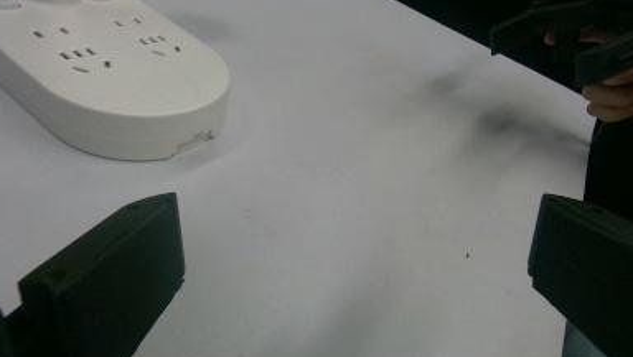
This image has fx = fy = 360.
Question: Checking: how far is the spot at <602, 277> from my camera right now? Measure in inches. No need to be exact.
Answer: 3 in

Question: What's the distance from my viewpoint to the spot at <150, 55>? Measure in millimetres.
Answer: 208 mm

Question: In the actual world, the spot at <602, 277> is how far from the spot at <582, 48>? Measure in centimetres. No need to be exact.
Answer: 31 cm

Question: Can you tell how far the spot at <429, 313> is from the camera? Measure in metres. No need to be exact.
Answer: 0.18 m

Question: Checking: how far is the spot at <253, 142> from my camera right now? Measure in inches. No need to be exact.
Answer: 9 in

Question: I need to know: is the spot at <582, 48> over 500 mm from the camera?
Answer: no

